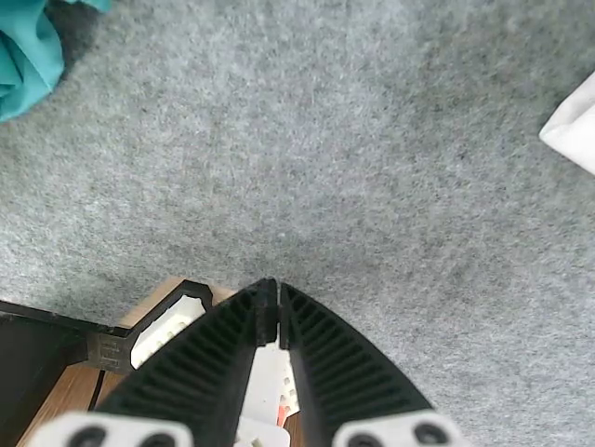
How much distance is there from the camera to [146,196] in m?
0.197

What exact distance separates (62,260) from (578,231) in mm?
254

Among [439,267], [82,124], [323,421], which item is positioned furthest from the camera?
[439,267]

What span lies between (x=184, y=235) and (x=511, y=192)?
0.152 meters

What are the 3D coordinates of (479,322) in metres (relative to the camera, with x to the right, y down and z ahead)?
(0.093, 0.053, 0.225)

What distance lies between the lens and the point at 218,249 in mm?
210

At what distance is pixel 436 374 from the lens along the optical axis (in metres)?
0.251

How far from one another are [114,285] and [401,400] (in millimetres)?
191

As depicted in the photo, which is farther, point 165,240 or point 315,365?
point 165,240

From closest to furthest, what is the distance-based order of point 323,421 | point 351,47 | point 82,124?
1. point 323,421
2. point 351,47
3. point 82,124

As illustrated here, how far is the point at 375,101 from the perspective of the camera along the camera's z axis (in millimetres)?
163

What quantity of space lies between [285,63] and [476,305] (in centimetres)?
15.3

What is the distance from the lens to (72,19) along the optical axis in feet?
0.510

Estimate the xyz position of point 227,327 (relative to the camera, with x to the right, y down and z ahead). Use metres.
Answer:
(-0.020, 0.027, 0.108)

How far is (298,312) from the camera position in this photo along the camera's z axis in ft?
0.386

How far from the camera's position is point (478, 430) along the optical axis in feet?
0.923

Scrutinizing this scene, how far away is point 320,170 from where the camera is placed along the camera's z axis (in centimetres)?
18.2

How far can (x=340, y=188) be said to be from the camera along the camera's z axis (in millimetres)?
186

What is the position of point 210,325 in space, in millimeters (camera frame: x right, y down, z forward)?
(-25, 26, 108)

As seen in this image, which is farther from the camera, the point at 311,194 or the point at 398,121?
the point at 311,194

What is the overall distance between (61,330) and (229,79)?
7.33 inches

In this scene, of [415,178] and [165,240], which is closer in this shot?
[415,178]

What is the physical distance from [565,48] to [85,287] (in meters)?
0.250
